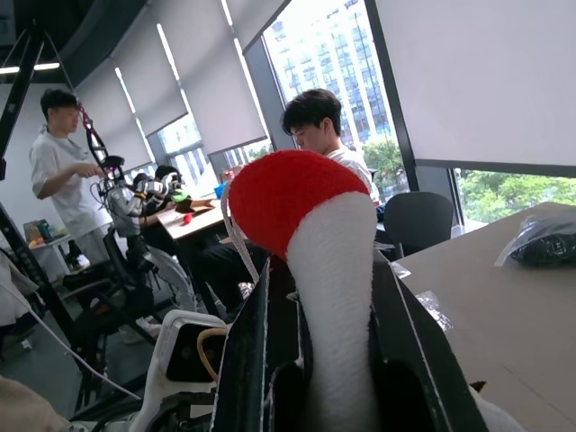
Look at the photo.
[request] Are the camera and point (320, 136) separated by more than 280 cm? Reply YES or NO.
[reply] NO
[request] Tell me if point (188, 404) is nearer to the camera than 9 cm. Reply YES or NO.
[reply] NO
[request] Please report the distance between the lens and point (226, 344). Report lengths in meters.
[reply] about 0.064 m
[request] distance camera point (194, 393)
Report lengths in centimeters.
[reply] about 21.9 cm
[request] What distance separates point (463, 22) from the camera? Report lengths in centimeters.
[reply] about 96.2 cm
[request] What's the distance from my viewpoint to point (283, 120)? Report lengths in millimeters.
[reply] about 1360 mm
